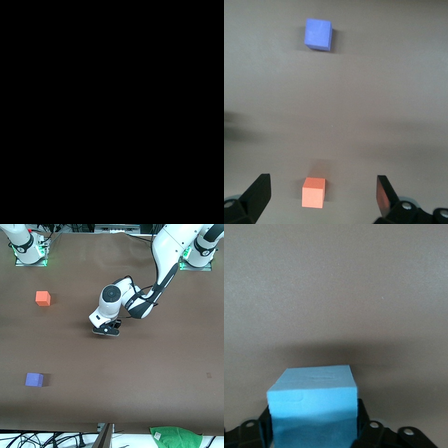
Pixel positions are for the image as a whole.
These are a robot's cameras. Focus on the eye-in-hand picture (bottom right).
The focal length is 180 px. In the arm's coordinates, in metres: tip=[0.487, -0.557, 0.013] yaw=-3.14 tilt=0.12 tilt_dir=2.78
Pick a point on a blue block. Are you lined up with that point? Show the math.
Blue block: at (312, 401)
Going straight down, the gripper lands at: (317, 406)
Error right in the picture ≈ -0.004 m
Error up in the picture ≈ 0.026 m
Picture right, in the arm's axes = (cos(yaw), sin(yaw)) = (cos(-3.14), sin(-3.14)) = (-1.000, -0.002)
Picture up, in the arm's axes = (-sin(yaw), cos(yaw)) = (0.002, -1.000)
Move = error right · picture right + error up · picture up = -0.004 · (-1.000, -0.002) + 0.026 · (0.002, -1.000) = (0.004, -0.026) m
Goal = tip + move = (0.487, -0.557) + (0.004, -0.026) = (0.491, -0.583) m
Length of the move = √(0.004² + (-0.026)²) = 0.026 m
Lined up (within 0.02 m)? 0.026 ≥ 0.02, so no
